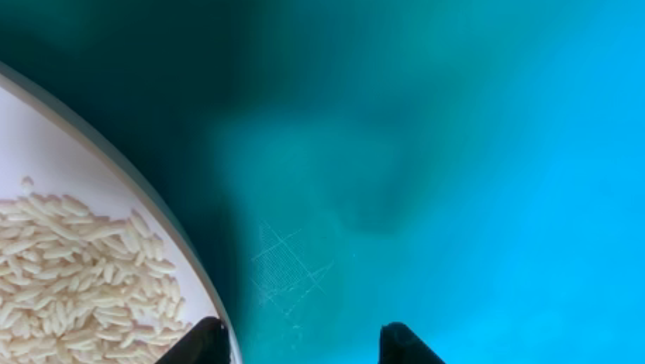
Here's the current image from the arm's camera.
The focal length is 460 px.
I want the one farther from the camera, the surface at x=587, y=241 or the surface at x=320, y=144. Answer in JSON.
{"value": "surface at x=587, y=241"}
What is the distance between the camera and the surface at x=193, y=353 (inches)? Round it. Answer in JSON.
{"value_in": 3}
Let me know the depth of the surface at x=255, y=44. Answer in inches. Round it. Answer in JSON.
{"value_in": 4}
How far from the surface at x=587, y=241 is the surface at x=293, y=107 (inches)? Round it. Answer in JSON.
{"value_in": 4}
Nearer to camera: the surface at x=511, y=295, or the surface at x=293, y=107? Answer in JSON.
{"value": "surface at x=293, y=107"}
